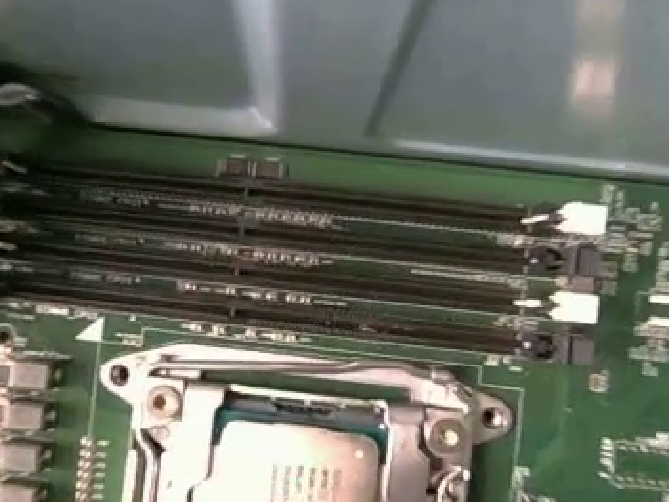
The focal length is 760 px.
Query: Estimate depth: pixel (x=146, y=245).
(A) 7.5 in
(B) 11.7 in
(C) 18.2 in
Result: A
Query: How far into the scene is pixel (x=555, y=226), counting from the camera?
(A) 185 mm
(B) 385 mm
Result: A
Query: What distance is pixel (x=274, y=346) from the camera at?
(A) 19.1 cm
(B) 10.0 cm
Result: A
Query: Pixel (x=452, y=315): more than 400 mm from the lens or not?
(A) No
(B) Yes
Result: A
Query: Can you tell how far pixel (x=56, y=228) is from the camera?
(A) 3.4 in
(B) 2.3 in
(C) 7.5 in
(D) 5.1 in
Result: C
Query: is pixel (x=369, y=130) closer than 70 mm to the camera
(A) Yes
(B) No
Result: B
